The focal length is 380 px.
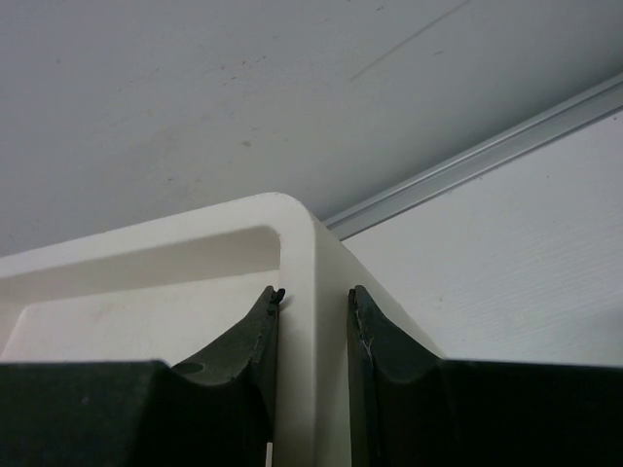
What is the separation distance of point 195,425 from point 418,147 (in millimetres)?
455

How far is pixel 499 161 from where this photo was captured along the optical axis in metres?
0.432

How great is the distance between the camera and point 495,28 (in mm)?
368

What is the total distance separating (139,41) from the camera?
0.318 meters

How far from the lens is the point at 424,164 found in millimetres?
482

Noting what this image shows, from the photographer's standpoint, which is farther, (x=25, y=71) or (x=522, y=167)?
(x=522, y=167)

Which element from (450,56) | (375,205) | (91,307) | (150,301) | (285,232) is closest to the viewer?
(285,232)

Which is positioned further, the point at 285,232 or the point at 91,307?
the point at 91,307

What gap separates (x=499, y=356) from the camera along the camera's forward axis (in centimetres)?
33.2

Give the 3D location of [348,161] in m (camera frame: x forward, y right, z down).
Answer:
(0.462, 0.038, -0.089)

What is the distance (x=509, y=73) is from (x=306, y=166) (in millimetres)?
243

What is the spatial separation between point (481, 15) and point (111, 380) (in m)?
0.427

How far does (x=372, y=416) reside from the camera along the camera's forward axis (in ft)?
0.229

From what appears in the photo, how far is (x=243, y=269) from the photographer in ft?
0.612

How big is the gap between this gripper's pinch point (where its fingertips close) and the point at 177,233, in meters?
0.069

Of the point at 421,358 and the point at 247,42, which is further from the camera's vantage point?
the point at 247,42

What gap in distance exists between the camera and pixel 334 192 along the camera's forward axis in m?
0.493

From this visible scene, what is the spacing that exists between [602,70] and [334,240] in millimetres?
450

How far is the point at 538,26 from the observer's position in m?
0.374

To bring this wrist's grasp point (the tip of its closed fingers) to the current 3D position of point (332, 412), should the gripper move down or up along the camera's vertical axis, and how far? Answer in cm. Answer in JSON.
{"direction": "down", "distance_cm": 3.1}

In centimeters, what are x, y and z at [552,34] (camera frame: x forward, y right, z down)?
(38.3, 23.9, -20.4)

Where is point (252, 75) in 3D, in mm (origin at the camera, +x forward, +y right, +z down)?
(359, -60, -152)

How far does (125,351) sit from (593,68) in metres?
0.523

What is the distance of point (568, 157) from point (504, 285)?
15.3 cm

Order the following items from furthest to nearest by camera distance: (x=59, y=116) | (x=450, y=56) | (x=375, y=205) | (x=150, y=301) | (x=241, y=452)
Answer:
(x=375, y=205) → (x=450, y=56) → (x=59, y=116) → (x=150, y=301) → (x=241, y=452)

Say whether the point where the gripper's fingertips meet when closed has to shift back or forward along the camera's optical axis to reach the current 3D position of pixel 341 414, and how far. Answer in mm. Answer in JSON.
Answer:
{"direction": "back", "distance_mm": 27}

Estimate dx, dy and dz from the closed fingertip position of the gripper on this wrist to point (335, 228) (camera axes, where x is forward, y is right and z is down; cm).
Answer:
(35.4, 2.7, -3.4)
